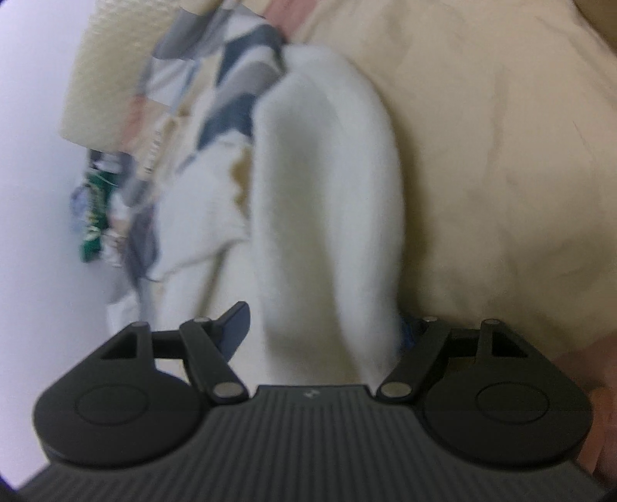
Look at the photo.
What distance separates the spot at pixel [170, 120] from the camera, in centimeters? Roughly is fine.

64 centimeters from the camera.

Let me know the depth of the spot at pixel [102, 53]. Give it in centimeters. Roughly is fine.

Somewhere near 72 centimeters.

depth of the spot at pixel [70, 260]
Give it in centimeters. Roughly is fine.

Depth: 113 centimeters.

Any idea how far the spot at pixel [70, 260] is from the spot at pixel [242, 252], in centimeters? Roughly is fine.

That's roughly 154 centimeters.

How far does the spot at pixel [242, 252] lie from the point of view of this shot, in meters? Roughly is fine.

Looks like 0.22 meters.

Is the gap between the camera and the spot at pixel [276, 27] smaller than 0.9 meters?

Yes.

